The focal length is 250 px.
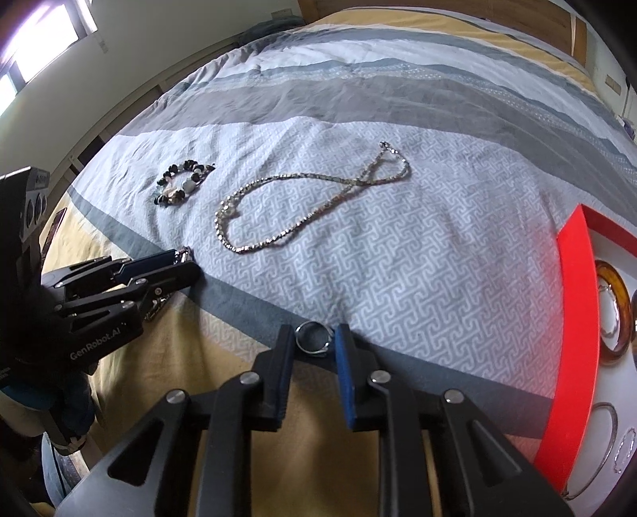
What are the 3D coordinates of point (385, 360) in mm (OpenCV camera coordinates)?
(31, 41, 99)

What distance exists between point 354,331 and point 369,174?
10.5 centimetres

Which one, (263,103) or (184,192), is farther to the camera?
(263,103)

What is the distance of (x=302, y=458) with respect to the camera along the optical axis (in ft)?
0.27

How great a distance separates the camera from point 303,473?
0.08 meters

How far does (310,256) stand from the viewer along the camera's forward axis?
0.14m

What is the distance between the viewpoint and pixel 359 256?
127mm

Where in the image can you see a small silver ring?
(313, 337)

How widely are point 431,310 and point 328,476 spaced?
9.0cm

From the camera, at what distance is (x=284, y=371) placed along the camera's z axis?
84mm

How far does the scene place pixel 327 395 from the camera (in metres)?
0.10

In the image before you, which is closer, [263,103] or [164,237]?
[164,237]

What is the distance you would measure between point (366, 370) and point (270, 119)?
0.27 metres

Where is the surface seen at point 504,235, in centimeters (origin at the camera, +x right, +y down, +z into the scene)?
(11.4, -2.0, 11.4)

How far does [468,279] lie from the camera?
0.350 ft

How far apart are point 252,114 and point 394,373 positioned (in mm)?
316

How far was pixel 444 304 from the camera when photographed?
0.10 m

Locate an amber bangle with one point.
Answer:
(614, 313)

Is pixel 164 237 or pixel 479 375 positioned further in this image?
pixel 164 237

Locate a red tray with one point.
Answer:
(573, 318)
